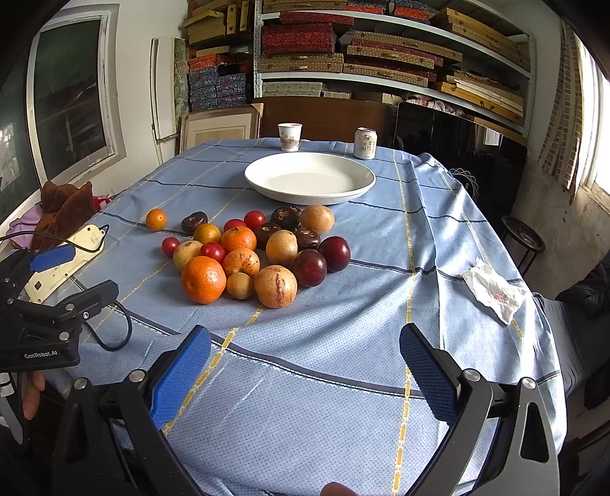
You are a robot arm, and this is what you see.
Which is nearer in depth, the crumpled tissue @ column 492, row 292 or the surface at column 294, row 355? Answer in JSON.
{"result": "surface at column 294, row 355"}
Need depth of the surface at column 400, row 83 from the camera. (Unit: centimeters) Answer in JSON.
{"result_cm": 105}
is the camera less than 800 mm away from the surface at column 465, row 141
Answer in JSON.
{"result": false}
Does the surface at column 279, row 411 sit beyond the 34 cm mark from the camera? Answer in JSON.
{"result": false}
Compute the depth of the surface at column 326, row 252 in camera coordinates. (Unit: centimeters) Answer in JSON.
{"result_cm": 26}
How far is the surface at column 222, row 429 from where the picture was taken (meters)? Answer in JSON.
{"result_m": 0.12}
